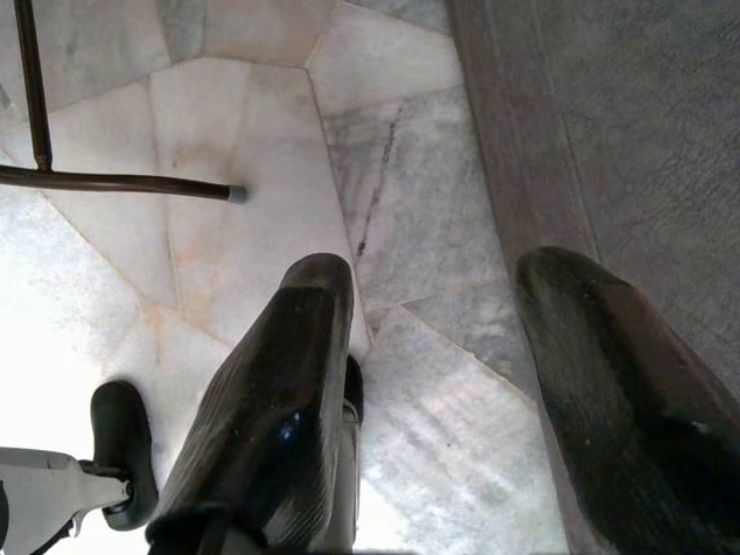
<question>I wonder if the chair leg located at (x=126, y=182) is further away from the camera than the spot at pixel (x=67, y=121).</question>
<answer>No.</answer>
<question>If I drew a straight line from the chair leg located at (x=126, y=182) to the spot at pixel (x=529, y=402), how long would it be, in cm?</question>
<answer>approx 60.1 centimeters</answer>
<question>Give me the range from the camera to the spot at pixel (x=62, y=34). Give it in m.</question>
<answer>Maybe 0.718 meters.</answer>
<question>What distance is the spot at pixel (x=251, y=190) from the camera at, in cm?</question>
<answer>Somewhere near 69.1 centimeters.</answer>
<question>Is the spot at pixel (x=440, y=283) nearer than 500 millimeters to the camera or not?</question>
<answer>No.</answer>
